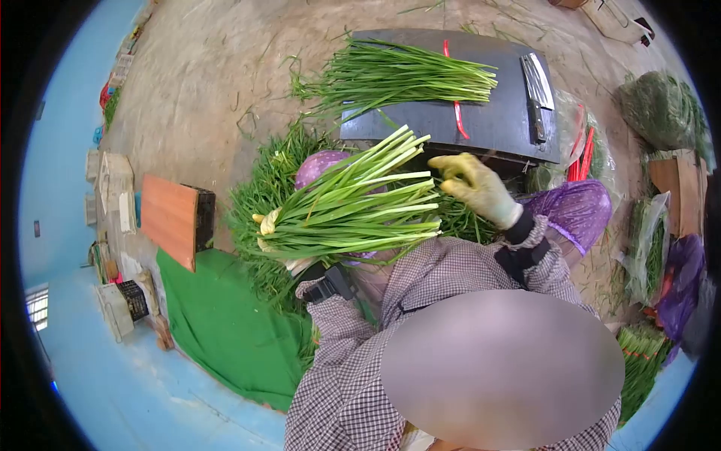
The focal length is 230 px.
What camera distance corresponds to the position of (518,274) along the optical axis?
1.133ft

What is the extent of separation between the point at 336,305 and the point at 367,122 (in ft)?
1.406

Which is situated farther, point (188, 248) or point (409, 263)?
point (188, 248)

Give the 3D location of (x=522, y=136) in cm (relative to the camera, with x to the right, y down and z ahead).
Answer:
(38.3, -23.1, 45.9)

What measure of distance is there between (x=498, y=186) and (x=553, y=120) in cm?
38.0

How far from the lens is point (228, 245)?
39.63 inches

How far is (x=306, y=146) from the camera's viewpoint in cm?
82.6

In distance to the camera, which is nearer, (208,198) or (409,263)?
(409,263)

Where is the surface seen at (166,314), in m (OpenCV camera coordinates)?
(-1.614, 0.683, 1.172)

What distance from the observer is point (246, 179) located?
96.2cm

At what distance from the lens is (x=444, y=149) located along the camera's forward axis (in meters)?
0.511

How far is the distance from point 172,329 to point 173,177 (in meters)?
1.179

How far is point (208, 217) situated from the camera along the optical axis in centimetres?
93.3

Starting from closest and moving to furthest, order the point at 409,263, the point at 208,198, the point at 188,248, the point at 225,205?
the point at 409,263
the point at 188,248
the point at 208,198
the point at 225,205

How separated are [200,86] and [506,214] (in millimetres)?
1576

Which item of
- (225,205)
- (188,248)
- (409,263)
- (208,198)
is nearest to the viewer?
(409,263)

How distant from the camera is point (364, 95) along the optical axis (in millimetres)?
514

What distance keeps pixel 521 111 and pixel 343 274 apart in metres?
0.583

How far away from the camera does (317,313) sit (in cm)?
40.3

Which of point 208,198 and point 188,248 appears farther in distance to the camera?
point 208,198

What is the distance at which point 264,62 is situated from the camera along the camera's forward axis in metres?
0.841

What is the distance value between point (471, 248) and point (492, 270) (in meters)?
0.066

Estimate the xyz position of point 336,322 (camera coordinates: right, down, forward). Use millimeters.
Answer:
(-65, 173, 396)
